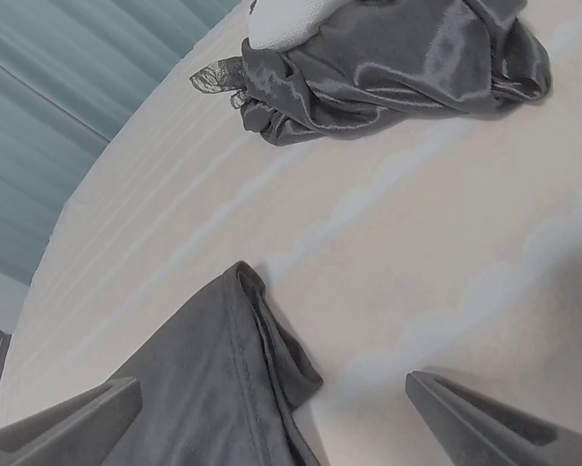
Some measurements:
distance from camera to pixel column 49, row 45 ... 93.9cm
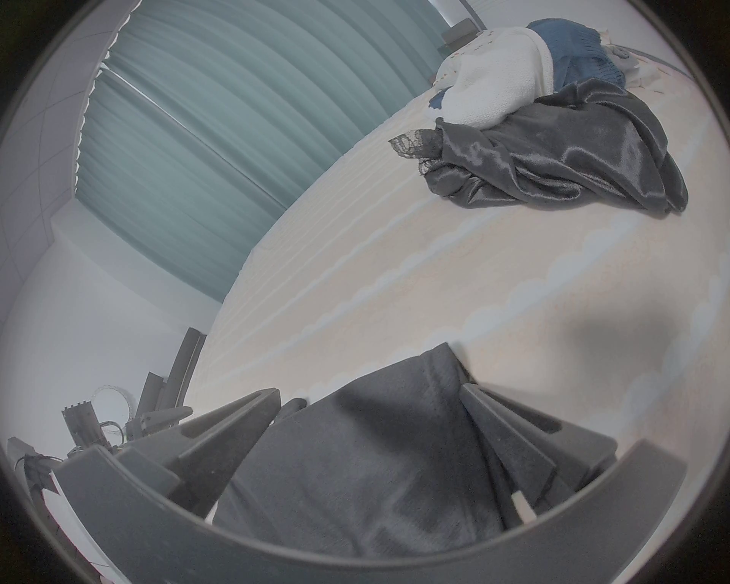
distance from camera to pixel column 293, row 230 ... 60.1cm
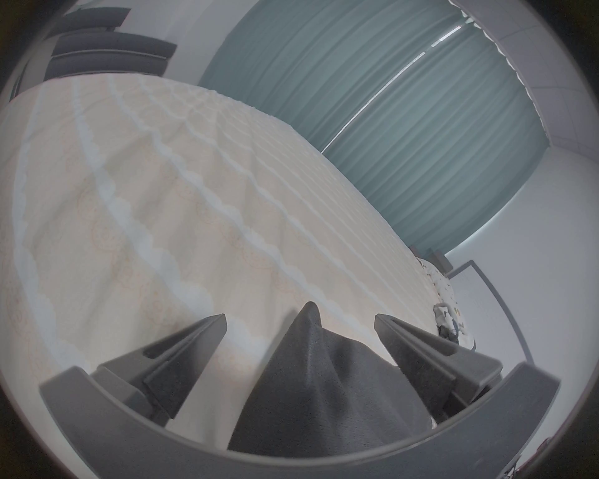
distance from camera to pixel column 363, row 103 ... 102.5cm
